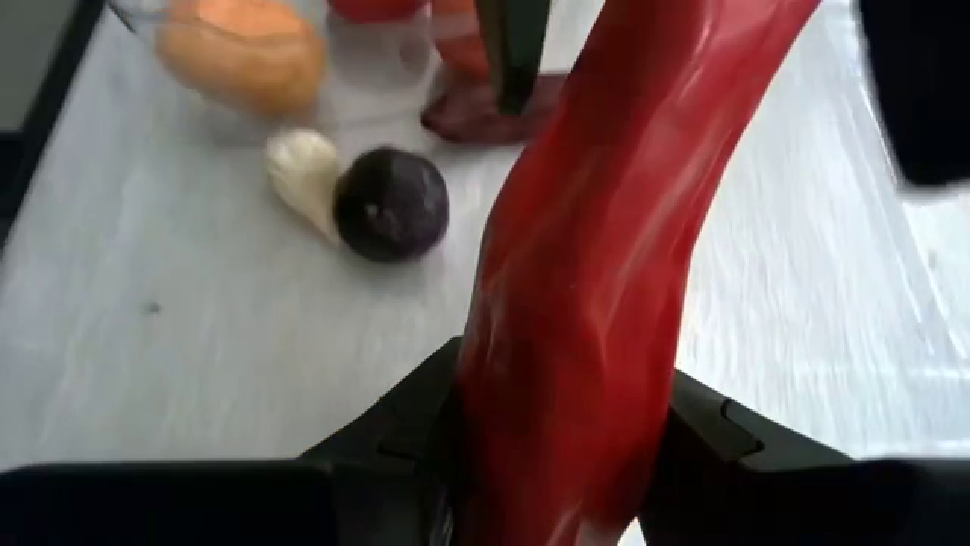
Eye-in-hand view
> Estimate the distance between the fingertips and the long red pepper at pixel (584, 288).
4.7 cm from the fingertips.
